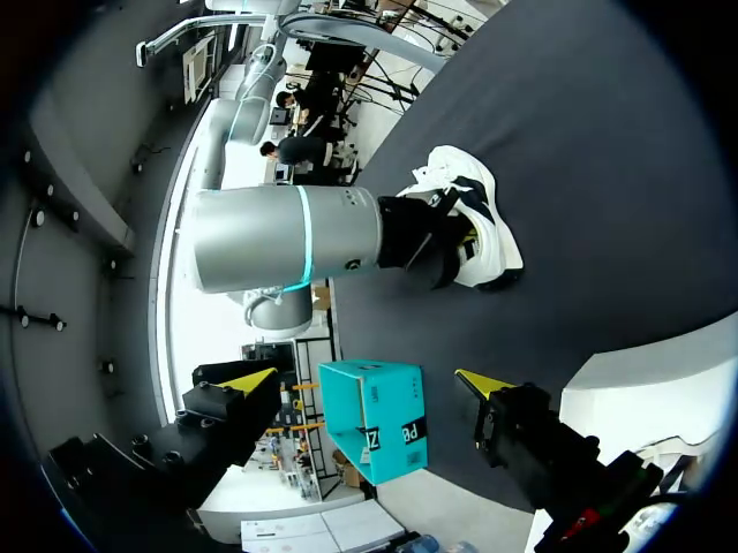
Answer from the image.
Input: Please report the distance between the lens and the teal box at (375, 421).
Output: Looks like 46.7 centimeters.
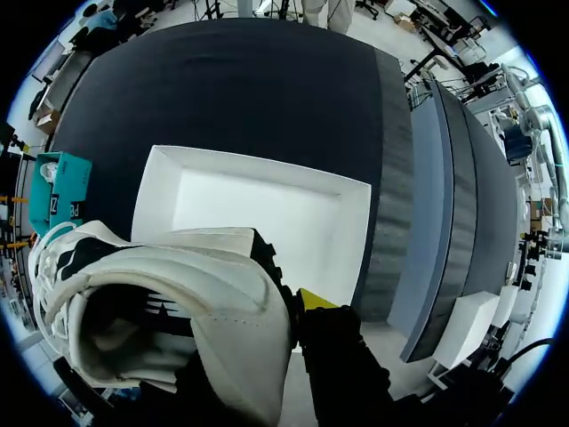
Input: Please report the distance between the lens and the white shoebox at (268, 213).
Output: Looks like 40.4 centimeters.
